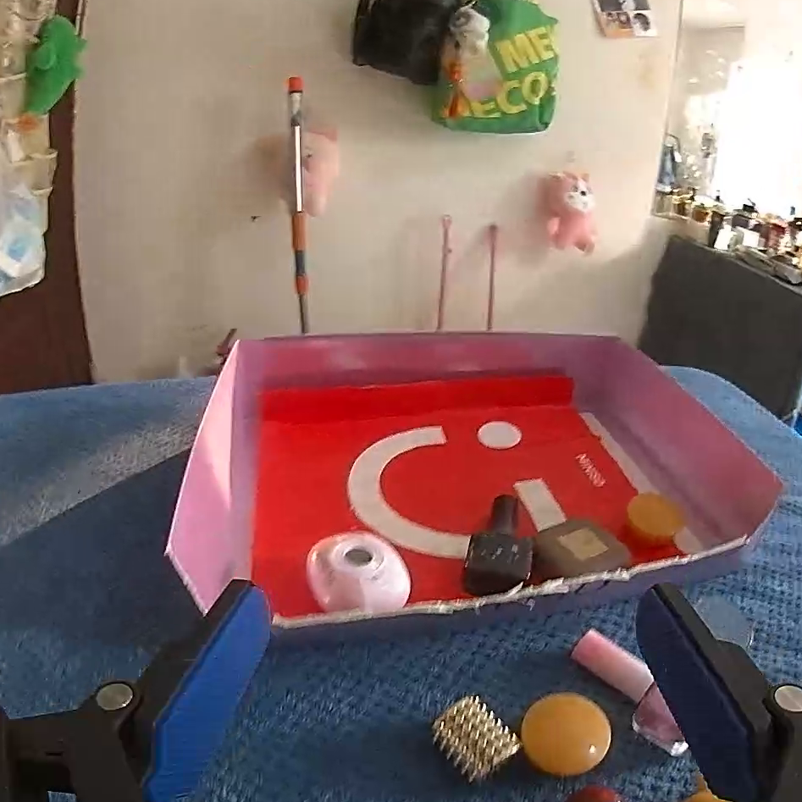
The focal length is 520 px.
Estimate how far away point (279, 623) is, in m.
0.194
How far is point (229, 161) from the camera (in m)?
1.135
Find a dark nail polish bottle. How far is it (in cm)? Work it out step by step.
Position in the image: (498, 557)
Opposite edges: (469, 541), (532, 551)
Size in pixels = sqrt((532 - 469)^2 + (551 - 541)^2) = 64 px
Actual size ≈ 3.4 cm
Depth = focal length * actual size / size in pixels = 520 * 3.4 / 64 = 27.6 cm
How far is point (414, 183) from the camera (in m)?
1.294
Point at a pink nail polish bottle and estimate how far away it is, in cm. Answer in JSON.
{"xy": [597, 653], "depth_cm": 22.5}
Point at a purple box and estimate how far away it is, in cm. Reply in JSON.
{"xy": [667, 443], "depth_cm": 37.4}
